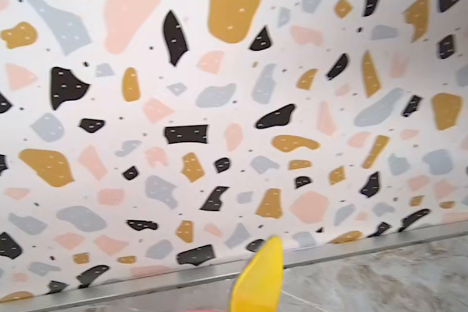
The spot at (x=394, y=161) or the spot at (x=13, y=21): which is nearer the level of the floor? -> The spot at (x=394, y=161)
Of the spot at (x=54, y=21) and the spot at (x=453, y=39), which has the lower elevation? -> The spot at (x=453, y=39)
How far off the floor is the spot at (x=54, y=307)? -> ~0 mm
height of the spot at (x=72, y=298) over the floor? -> ~0 mm
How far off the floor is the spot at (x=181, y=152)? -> ~178 mm
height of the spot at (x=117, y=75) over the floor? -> ~275 mm
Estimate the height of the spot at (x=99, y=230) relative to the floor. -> ~88 mm
